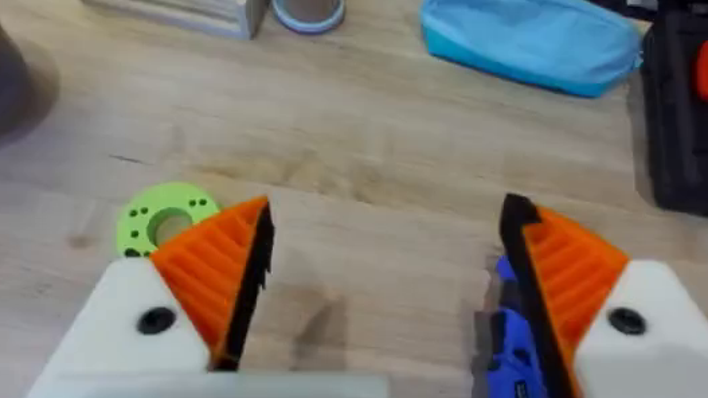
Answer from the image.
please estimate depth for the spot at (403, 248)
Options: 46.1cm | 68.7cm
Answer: 46.1cm
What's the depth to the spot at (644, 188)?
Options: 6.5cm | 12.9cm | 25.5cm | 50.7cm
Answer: 50.7cm
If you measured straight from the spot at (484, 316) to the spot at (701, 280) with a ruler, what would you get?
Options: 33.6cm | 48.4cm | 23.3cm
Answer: 23.3cm
